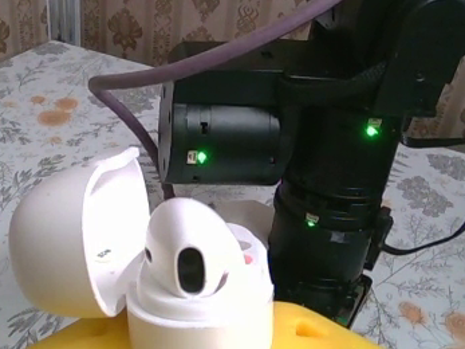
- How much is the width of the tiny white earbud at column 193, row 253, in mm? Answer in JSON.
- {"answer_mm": 12}
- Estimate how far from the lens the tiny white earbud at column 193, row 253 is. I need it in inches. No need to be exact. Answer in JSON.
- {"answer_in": 3}
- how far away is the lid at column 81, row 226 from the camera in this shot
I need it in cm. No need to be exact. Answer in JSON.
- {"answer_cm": 7}
